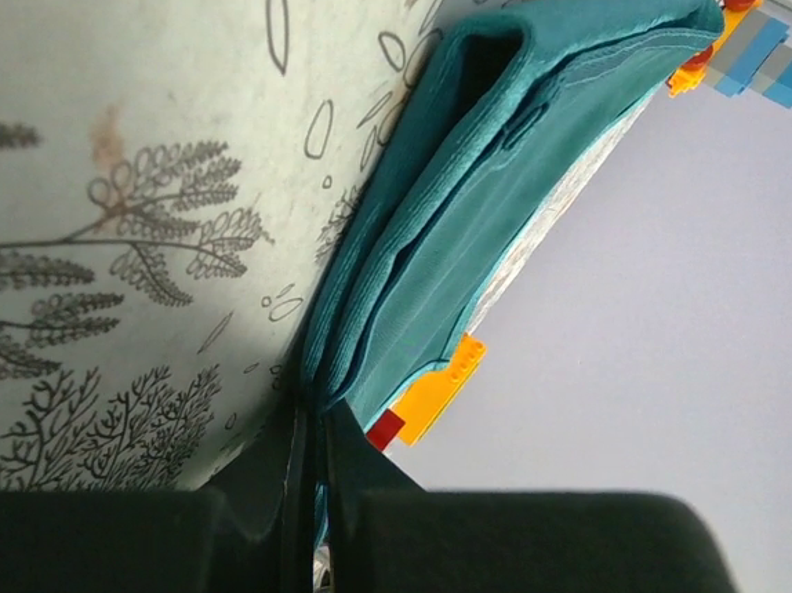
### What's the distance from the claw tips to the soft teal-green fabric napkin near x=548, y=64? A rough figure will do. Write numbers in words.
Ninety millimetres

